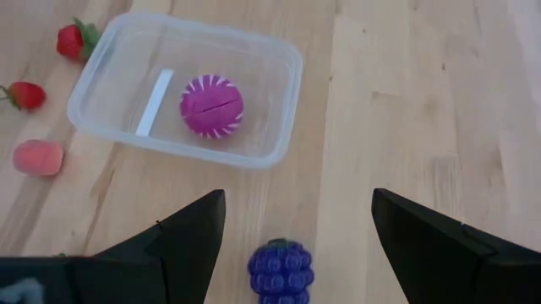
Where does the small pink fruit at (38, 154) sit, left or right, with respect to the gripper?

left

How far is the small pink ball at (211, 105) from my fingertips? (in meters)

0.142

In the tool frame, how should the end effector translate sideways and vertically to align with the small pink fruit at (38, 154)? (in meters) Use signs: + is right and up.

(-0.203, -0.024)

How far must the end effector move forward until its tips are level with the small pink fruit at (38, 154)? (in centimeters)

11.2

